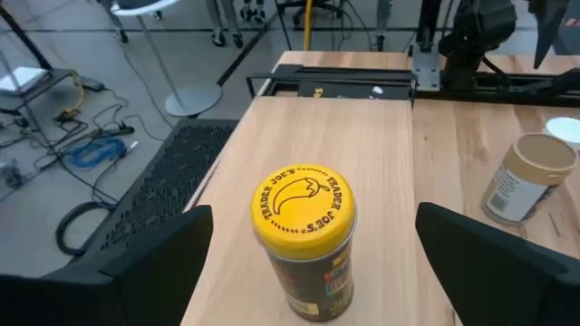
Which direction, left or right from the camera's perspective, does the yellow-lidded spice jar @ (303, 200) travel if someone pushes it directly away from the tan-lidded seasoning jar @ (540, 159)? left
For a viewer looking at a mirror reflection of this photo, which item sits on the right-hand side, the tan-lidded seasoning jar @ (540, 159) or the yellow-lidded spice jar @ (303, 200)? the yellow-lidded spice jar
